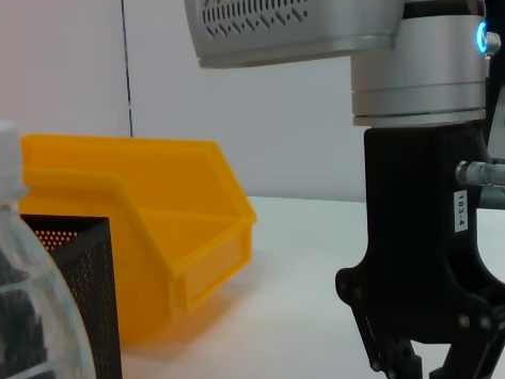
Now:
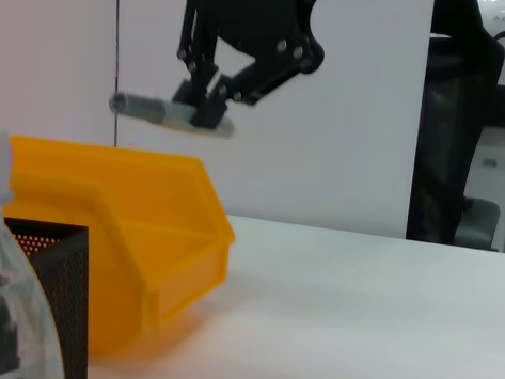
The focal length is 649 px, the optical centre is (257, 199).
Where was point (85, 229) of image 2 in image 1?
[106, 219]
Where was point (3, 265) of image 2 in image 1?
[23, 260]
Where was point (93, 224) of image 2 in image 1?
[114, 215]
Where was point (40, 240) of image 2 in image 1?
[62, 234]
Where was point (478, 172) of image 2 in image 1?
[500, 132]
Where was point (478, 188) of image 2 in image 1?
[502, 148]
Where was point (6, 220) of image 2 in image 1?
[26, 216]
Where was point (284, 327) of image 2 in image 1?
[312, 302]
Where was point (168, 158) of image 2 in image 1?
[183, 143]
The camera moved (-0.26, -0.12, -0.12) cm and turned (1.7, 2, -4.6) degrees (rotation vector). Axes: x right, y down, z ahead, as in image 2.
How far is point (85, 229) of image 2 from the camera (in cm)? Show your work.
In image 1: (106, 219)
Lens distortion: small
Without the rotation = (106, 219) rotated by (-1.7, -2, 4.6) degrees = (80, 225)
Parallax in x = 80 − 85 = -5 px, too small to triangulate
Depth ≈ 32.8 cm
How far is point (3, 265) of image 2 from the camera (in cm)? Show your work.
In image 1: (23, 260)
Lens distortion: small
Without the rotation = (23, 260) rotated by (-1.7, -2, 4.6) degrees = (-9, 260)
Parallax in x = -9 − 3 = -12 px
Pixels from centre = -9 − 257 = -266 px
Depth = (focal length × move right − pixels from centre × move ahead) / parallax = (649 × (-0.26) − (-266) × (-0.12)) / (-12) = (-168.74 − 31.92) / (-12) = -200.66 / (-12) = 16.7 cm
